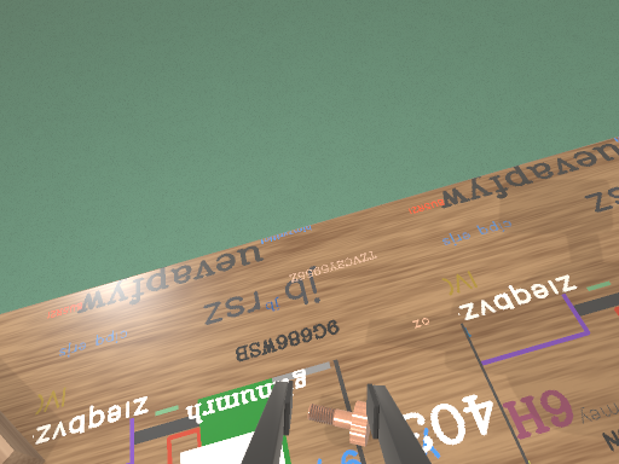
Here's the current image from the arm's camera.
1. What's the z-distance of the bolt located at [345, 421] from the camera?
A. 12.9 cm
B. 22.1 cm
B. 22.1 cm
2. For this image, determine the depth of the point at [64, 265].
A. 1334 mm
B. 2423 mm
A. 1334 mm
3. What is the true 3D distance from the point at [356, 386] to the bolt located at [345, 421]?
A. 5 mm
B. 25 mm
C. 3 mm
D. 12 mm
B. 25 mm
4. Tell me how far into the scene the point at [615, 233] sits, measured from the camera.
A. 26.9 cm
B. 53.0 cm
A. 26.9 cm
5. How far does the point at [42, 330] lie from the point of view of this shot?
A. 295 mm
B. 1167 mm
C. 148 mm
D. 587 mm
A. 295 mm
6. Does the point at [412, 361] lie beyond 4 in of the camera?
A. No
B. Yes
B. Yes
